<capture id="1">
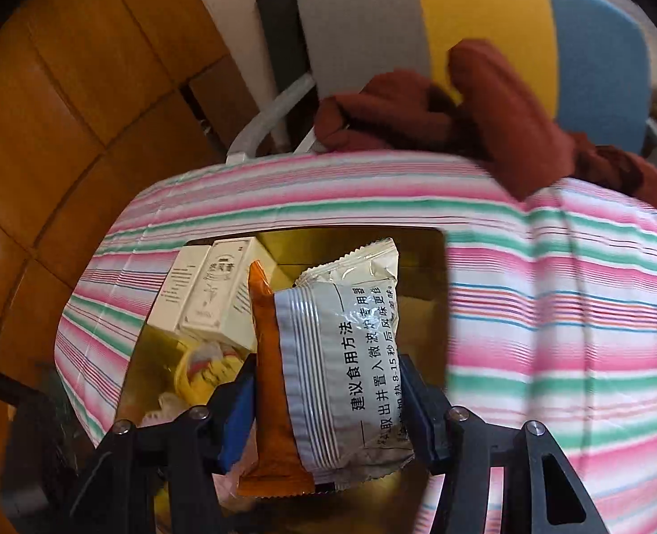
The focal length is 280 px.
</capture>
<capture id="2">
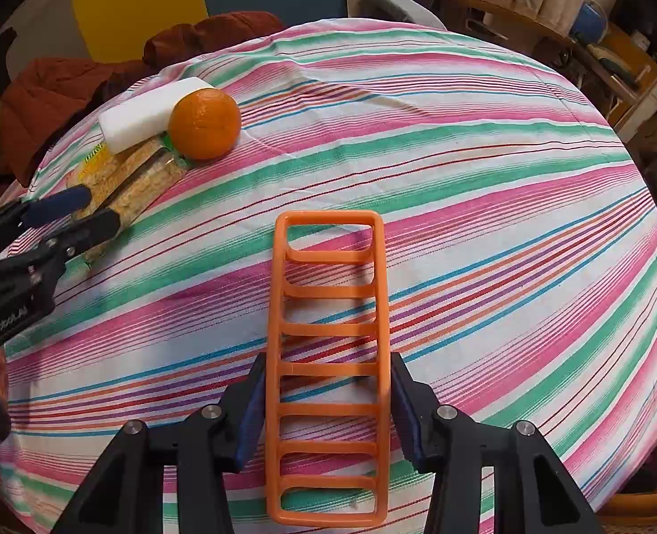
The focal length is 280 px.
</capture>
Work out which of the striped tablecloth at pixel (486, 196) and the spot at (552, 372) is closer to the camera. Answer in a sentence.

The spot at (552, 372) is closest.

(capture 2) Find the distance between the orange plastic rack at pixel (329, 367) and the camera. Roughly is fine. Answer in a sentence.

I'd estimate 113 millimeters.

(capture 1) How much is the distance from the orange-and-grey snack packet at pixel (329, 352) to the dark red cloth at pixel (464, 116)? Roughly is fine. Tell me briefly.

Somewhere around 352 millimeters.

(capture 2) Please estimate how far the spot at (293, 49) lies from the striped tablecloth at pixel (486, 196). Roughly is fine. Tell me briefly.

About 232 millimeters apart.

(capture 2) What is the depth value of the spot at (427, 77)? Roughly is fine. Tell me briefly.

Approximately 209 millimeters.

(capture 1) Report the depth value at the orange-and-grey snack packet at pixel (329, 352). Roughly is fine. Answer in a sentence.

Its depth is about 96 millimeters.

